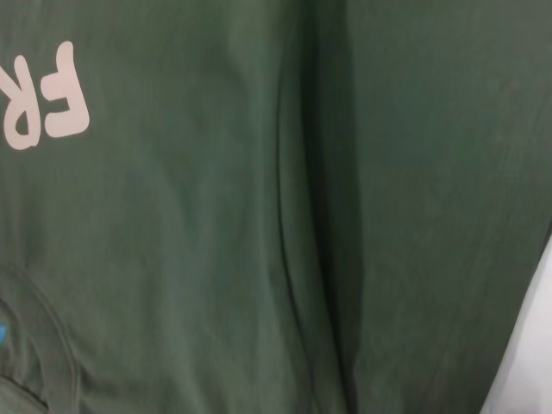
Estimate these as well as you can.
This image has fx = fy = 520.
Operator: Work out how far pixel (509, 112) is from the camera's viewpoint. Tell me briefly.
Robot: That's 18.5 centimetres.
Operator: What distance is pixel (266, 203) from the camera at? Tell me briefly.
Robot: The depth is 21.3 centimetres.
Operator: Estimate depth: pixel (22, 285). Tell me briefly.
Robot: 30.4 centimetres from the camera.
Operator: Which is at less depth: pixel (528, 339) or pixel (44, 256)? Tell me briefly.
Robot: The closer one is pixel (528, 339).
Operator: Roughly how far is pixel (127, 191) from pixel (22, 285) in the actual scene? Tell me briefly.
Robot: The distance is about 9.6 centimetres.
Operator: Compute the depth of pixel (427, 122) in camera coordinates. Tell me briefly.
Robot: Around 19.8 centimetres.
